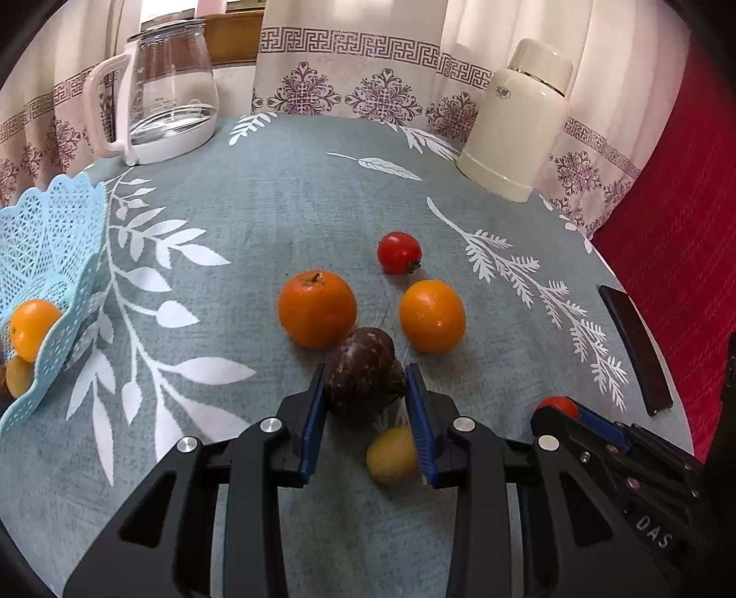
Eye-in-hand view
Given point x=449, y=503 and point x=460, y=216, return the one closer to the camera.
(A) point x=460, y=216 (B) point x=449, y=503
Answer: (B)
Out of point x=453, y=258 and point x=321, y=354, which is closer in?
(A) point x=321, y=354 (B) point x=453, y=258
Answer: (A)
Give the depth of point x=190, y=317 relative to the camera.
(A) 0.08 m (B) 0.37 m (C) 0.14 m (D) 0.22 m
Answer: (C)
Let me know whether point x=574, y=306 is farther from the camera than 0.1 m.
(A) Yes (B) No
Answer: (A)
